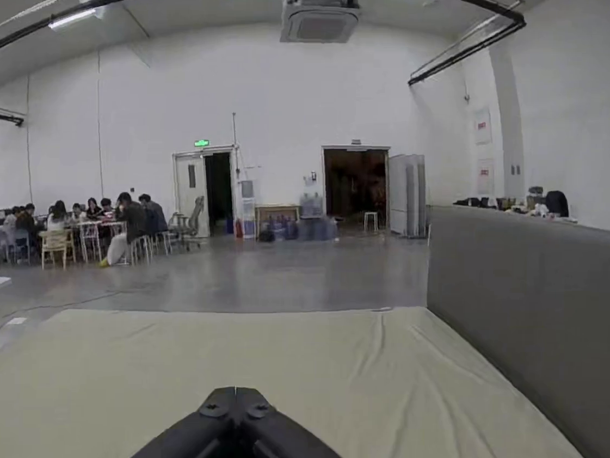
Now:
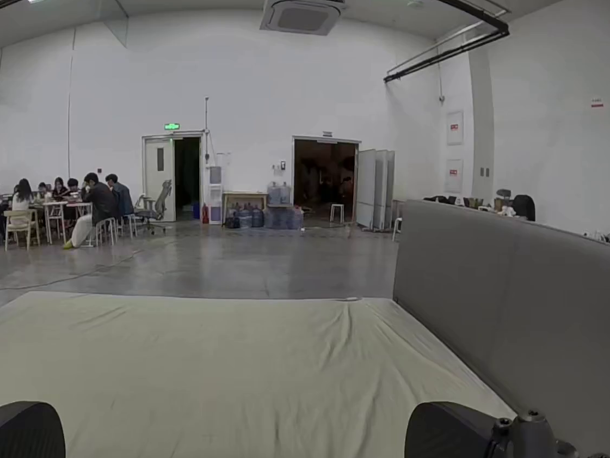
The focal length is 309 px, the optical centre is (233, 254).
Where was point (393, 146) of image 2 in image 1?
[422, 150]
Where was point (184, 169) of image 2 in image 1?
[216, 185]
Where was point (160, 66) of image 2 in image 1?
[185, 84]
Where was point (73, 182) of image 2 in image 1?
[106, 201]
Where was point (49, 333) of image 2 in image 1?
[85, 349]
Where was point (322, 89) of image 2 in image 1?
[347, 97]
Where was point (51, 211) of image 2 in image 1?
[86, 230]
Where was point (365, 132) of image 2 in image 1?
[394, 137]
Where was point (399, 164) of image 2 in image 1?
[429, 167]
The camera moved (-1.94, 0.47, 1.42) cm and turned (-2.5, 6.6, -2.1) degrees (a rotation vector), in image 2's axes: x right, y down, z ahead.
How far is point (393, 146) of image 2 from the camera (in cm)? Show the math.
Same point in image 1: (422, 150)
Lens distortion: too large to triangulate
Depth ≈ 679.9 cm
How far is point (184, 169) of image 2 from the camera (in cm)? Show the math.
Same point in image 1: (216, 185)
Lens distortion: small
Without the rotation = (216, 185) rotated by (2.5, -6.6, 2.1) degrees = (182, 168)
Disparity in x = 182 − 184 = -2 px, too small to triangulate
Depth ≈ 711.9 cm
